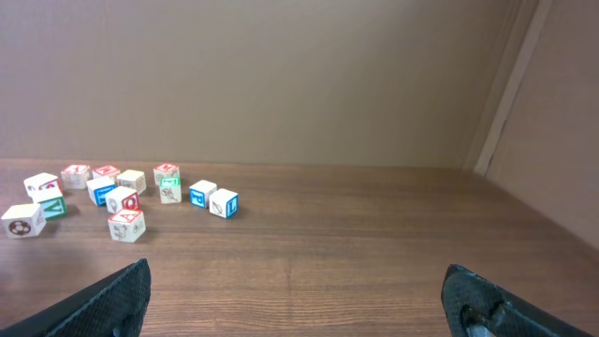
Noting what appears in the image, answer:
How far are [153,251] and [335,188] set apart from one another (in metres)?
0.320

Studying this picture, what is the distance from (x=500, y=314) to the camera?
6.9 centimetres

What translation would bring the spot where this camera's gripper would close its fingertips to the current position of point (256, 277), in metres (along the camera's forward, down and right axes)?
(0.254, 0.092, -0.045)

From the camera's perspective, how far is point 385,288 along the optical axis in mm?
350

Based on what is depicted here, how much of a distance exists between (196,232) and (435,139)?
534 millimetres

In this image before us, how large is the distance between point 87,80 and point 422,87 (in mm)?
626

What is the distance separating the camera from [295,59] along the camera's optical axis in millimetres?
556

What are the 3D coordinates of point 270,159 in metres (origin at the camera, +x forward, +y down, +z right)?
(0.635, -0.017, -0.055)

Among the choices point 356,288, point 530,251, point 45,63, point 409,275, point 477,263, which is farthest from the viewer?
point 45,63

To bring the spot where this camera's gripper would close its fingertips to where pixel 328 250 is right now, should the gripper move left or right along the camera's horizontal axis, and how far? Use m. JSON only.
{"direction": "right", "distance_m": 0.043}

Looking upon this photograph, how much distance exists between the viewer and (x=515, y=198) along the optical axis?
0.590 m

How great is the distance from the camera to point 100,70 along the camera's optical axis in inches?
20.50

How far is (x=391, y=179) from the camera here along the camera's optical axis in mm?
625

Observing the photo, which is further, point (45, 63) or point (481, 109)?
point (481, 109)

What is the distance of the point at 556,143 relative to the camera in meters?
0.532

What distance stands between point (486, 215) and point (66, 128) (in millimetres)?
769

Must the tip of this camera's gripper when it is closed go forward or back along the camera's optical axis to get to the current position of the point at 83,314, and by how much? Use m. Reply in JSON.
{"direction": "back", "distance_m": 0.029}

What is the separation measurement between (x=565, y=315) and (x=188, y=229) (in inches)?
18.30

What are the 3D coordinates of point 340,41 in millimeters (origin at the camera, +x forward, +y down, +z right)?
(553, -230, 80)

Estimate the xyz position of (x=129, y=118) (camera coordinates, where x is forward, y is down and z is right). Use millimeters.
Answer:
(562, -91, -310)

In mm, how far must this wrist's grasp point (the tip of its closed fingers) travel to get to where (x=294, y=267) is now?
289

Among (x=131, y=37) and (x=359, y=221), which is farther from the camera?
(x=131, y=37)

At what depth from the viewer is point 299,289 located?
33.9 centimetres

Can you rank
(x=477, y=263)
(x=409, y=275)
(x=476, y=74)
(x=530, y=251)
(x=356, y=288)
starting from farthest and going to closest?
(x=476, y=74) > (x=530, y=251) > (x=477, y=263) > (x=409, y=275) > (x=356, y=288)

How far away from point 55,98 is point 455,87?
75.9 cm

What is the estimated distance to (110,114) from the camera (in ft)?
1.818
